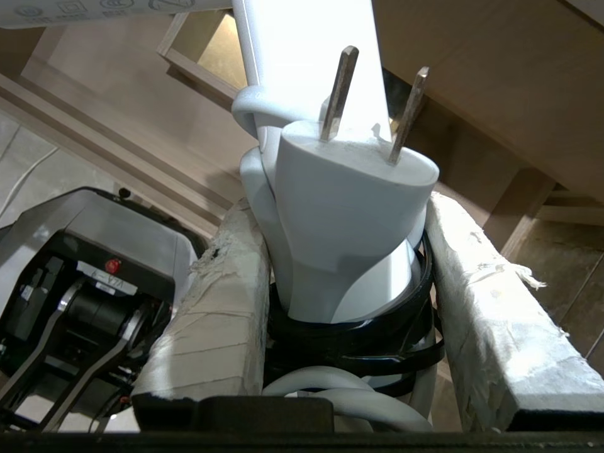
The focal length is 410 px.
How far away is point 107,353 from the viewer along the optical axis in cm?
84.2

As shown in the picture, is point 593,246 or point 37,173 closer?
point 593,246

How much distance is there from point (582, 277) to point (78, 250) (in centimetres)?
89.8

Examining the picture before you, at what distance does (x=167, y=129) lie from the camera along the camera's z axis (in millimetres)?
702

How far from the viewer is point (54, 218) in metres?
0.762

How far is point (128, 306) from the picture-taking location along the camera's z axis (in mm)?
808

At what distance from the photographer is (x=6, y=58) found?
64.8 centimetres

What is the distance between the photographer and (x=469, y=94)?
0.480 meters

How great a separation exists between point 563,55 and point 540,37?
2.4 centimetres

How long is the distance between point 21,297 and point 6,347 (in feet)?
0.348

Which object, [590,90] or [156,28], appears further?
[156,28]

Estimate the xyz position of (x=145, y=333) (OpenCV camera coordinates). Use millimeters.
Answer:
(-323, 219, 835)

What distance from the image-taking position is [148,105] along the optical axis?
2.279 ft

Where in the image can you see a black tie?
[352, 340]

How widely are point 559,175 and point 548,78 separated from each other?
0.250 metres

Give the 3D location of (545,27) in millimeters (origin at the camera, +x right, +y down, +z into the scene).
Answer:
(187, -152, 299)

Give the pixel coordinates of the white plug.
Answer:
(352, 214)

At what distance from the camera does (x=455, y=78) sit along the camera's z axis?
0.461 metres
